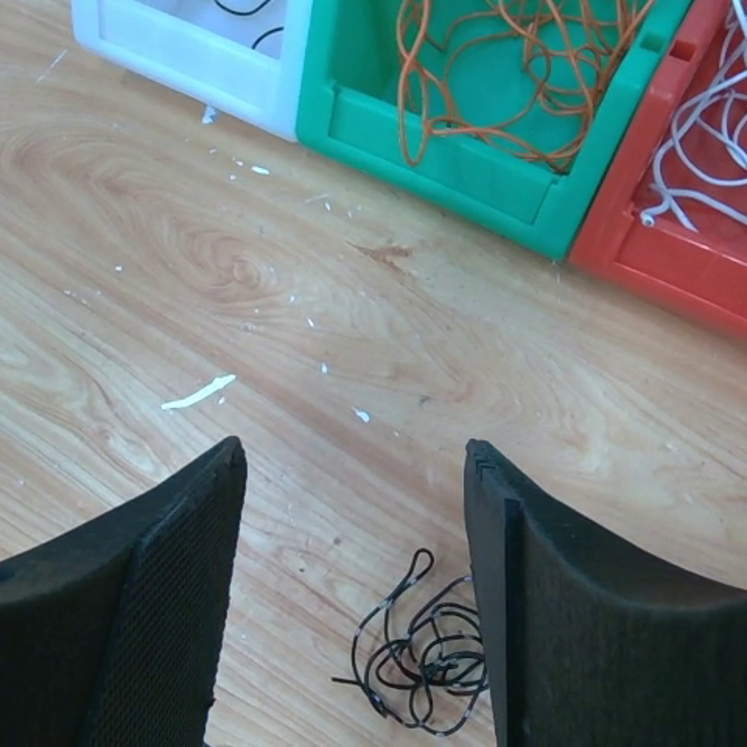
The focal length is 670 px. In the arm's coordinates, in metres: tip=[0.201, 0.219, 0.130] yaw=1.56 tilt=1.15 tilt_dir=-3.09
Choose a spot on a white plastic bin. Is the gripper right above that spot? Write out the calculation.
White plastic bin: at (184, 42)
Spot straight below the gripper: (405, 503)
Gap right in the image ≈ -0.088 m
Gap up in the image ≈ 0.186 m
Image right, in the arm's axes = (cos(yaw), sin(yaw)) = (cos(1.56), sin(1.56)) = (0.011, 1.000)
Image up, in the arm's axes = (-sin(yaw), cos(yaw)) = (-1.000, 0.011)
Move = gap right × image right + gap up × image up = -0.088 × (0.011, 1.000) + 0.186 × (-1.000, 0.011) = (-0.187, -0.086) m
Goal = tip + move = (0.201, 0.219) + (-0.187, -0.086) = (0.014, 0.133) m
Distance to move = √((-0.187)² + (-0.086)²) = 0.206 m
Lined up (within 0.02 m)? 0.206 ≥ 0.02, so no
